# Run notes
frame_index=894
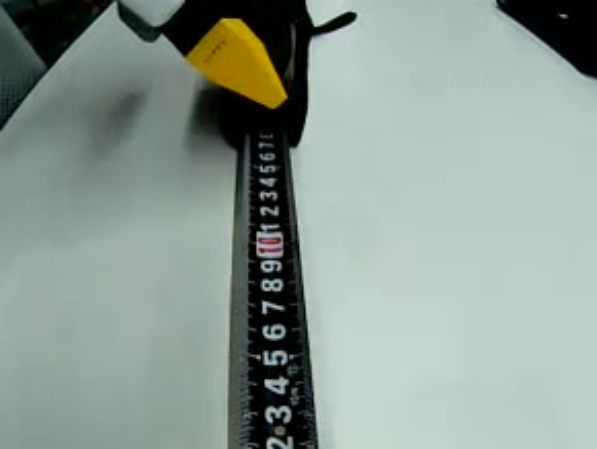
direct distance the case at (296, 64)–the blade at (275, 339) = 14.4 cm
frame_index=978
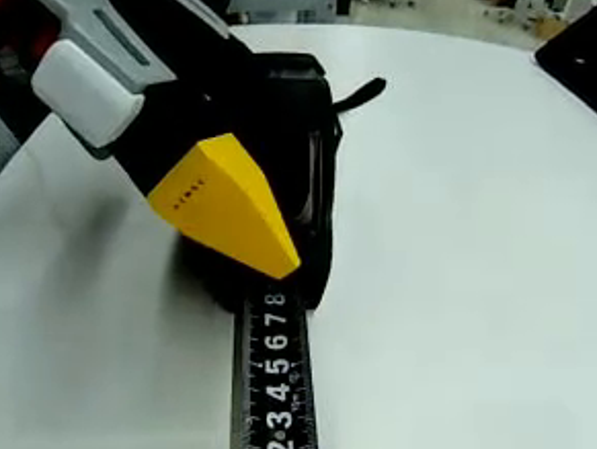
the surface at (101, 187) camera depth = 24.1 cm
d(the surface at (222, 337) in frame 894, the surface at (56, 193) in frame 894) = 13.2 cm
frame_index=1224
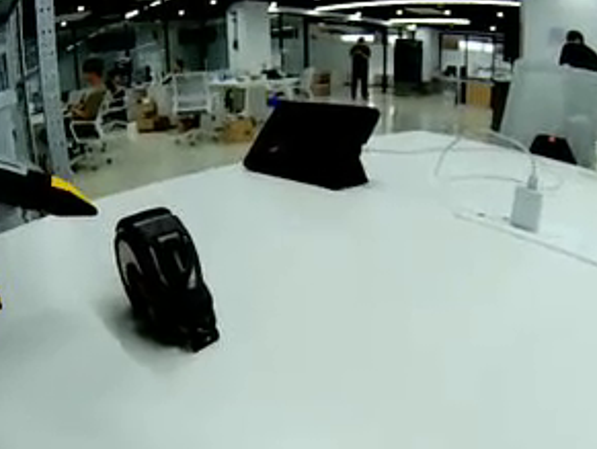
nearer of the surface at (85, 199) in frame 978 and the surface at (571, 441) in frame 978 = the surface at (571, 441) in frame 978
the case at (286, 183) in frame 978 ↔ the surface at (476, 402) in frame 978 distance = 11.0 cm
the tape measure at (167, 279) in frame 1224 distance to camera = 28.9 cm
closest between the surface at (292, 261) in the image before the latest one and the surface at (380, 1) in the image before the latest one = the surface at (292, 261) in the image before the latest one
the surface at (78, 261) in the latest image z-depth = 43.7 cm
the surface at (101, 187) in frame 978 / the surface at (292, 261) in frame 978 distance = 16.1 cm
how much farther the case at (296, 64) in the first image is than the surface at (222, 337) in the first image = 5.8 cm
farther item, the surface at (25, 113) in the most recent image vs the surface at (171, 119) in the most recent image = the surface at (171, 119) in the most recent image
